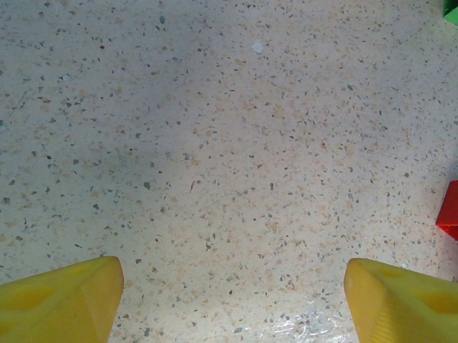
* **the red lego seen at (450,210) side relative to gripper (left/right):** right
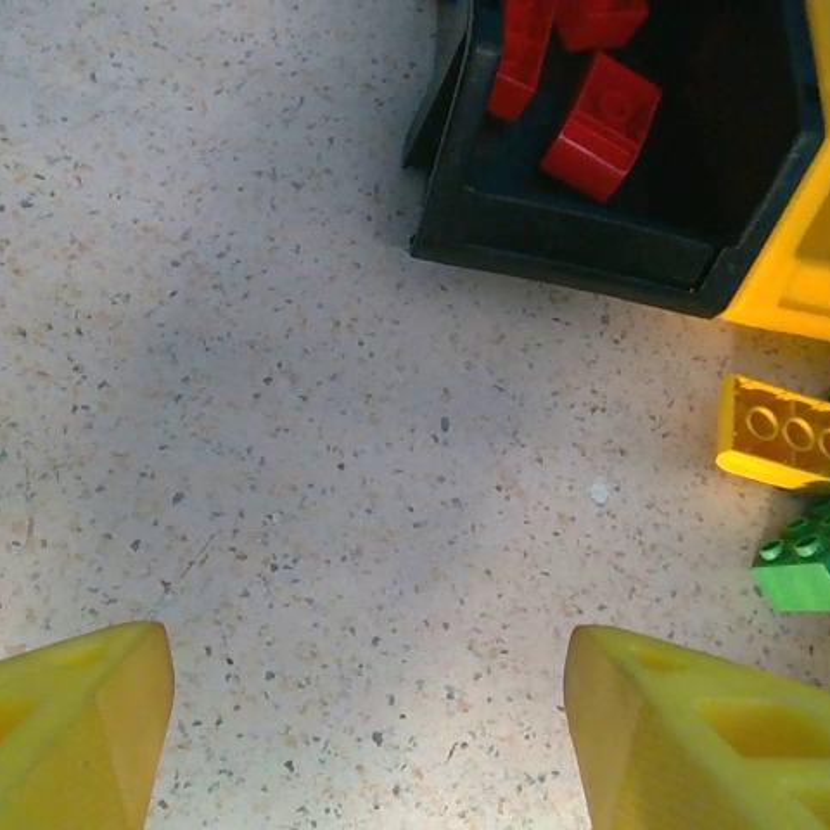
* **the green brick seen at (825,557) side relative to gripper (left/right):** right
